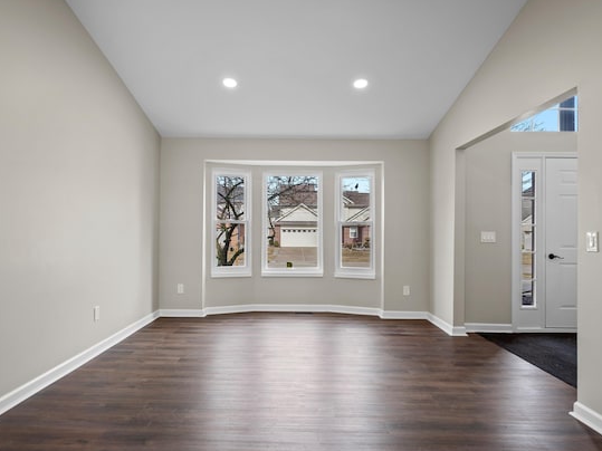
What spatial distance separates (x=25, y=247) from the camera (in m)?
2.59

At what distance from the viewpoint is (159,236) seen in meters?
5.17

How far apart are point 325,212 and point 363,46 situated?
269cm

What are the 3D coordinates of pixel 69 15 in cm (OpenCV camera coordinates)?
(-193, -176, 320)

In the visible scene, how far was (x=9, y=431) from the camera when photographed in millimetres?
2112

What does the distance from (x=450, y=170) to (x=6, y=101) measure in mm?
4262

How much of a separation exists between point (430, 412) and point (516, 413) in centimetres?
57

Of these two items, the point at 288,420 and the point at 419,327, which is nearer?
the point at 288,420

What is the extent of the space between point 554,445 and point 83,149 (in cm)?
403

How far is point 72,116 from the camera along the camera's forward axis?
318cm

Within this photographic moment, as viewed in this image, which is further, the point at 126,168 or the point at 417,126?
the point at 417,126

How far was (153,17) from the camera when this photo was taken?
131 inches

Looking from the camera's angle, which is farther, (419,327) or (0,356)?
(419,327)

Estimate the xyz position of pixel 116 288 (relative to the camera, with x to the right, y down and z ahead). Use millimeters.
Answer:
(-1955, 673, 3964)

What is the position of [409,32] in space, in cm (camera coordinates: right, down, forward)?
(97, -173, 348)

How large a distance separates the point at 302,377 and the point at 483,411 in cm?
131

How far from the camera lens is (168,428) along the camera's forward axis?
2170mm

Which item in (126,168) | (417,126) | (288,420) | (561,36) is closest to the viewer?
(288,420)

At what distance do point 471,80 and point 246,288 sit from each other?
3.97 metres

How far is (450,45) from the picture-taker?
3.60 m

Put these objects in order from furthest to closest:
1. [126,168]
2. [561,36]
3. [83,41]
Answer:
[126,168], [83,41], [561,36]

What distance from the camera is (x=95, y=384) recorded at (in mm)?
2831

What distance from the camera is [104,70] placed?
3.74m
